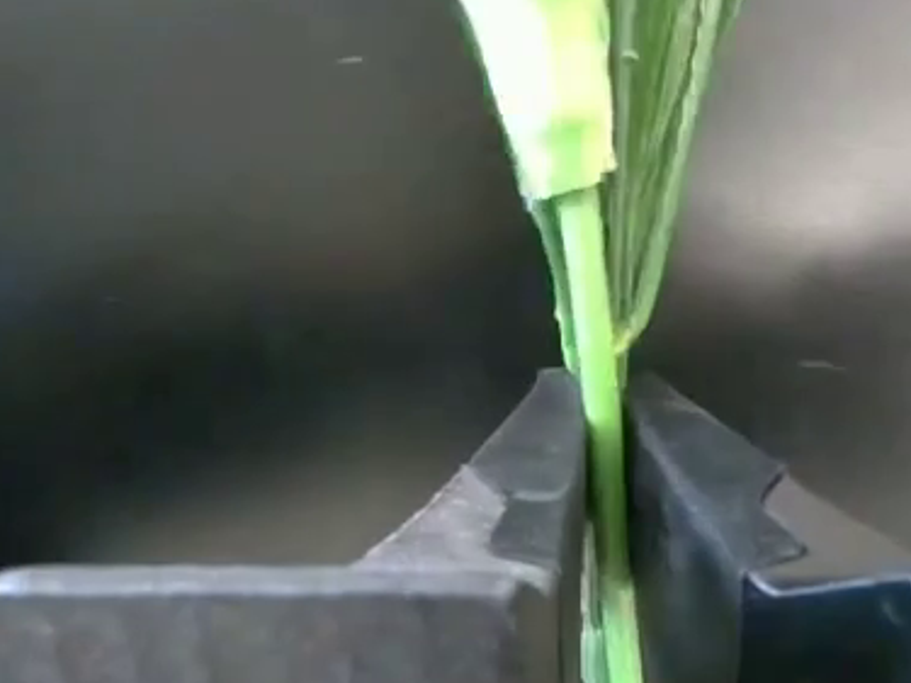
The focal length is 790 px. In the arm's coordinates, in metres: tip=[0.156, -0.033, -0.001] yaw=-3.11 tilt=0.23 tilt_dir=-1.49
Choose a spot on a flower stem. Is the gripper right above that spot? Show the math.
Flower stem: pixel (584, 309)
Going straight down, the gripper lands at: (596, 383)
Offset right in the image: about -0.003 m
Offset up in the image: about 0.017 m
Image right, in the arm's axes = (cos(yaw), sin(yaw)) = (cos(-3.11), sin(-3.11)) = (-1.000, -0.032)
Image up, in the arm's axes = (-sin(yaw), cos(yaw)) = (0.032, -1.000)
Move = offset right * image right + offset up * image up = -0.003 * (-1.000, -0.032) + 0.017 * (0.032, -1.000) = (0.004, -0.017) m
Target = tip + move = (0.156, -0.033) + (0.004, -0.017) = (0.160, -0.050) m
Distance to move = sqrt(0.004^2 + (-0.017)^2) = 0.017 m
Lined up (within 0.02 m)? 0.017 < 0.02, so yes
